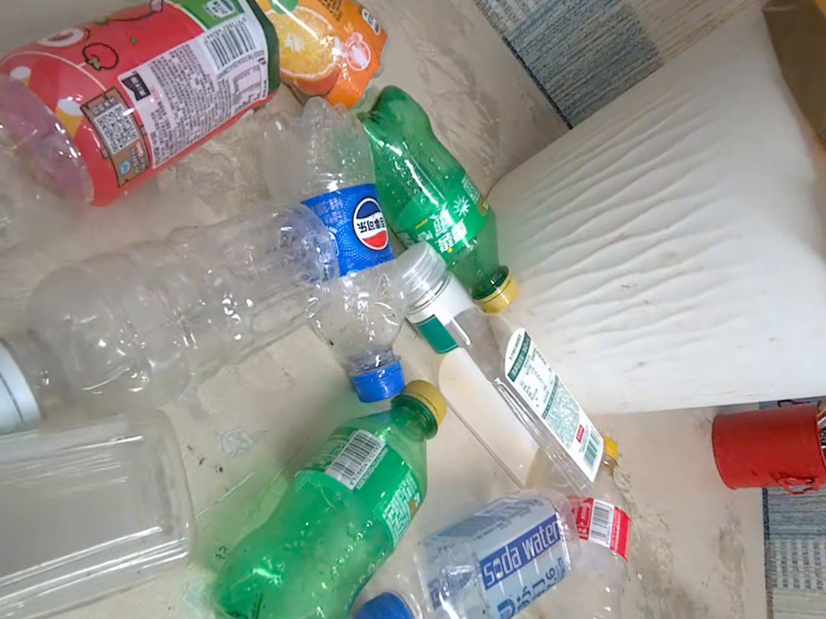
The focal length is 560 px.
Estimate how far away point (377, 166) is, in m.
0.350
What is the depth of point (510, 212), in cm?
44.1
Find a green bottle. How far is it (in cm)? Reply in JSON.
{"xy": [297, 569], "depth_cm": 24.5}
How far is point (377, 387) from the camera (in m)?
0.330
